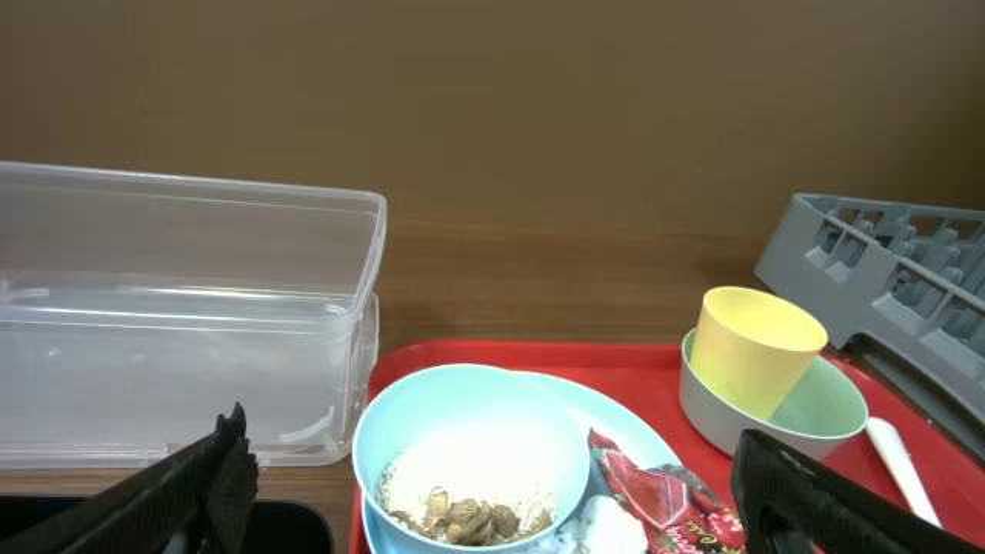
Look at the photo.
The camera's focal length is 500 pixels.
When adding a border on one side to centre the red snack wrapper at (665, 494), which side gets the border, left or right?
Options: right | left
right
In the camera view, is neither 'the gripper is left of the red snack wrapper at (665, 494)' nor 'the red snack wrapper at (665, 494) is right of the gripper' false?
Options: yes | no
yes
